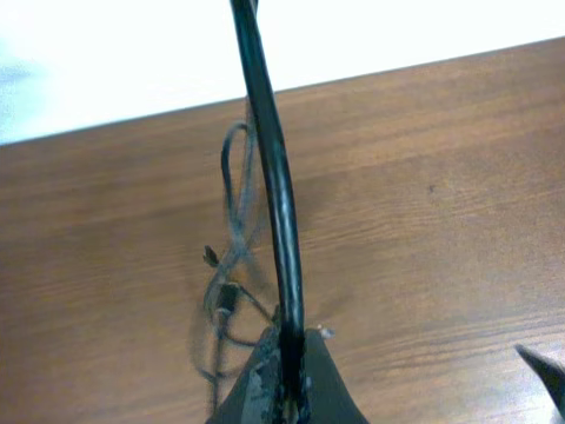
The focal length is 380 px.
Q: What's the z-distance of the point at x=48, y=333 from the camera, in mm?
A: The depth is 494 millimetres.
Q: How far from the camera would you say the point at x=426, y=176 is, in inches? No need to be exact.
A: Around 21 inches.
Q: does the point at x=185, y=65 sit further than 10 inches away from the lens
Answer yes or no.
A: yes
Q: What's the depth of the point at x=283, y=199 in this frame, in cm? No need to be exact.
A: 9 centimetres, roughly.
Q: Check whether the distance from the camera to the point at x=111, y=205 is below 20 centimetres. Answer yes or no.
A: no
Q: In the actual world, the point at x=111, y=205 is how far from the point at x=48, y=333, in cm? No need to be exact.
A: Estimated: 18 centimetres.
